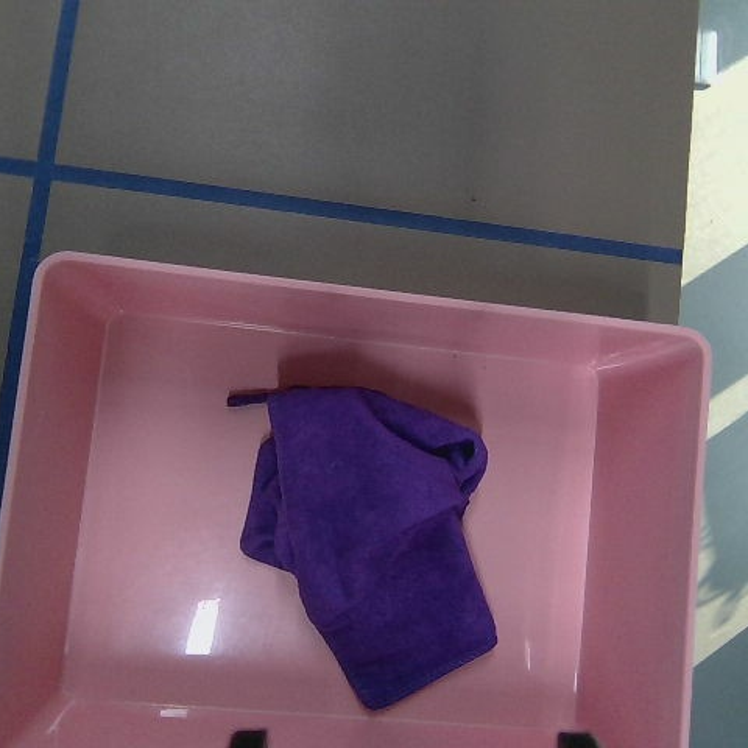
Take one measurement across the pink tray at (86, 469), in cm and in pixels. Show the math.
True size ≈ 32.6 cm
Opposite edges: (4, 499), (695, 538)
Size in pixels = sqrt((695 - 4)^2 + (538 - 499)^2) = 692 px
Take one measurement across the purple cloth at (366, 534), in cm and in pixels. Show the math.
True size ≈ 18.9 cm
Opposite edges: (354, 386), (381, 709)
Size in pixels = sqrt((381 - 354)^2 + (709 - 386)^2) = 324 px
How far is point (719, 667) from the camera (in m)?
1.138
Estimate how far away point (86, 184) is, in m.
0.432
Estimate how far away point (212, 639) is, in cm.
41.5
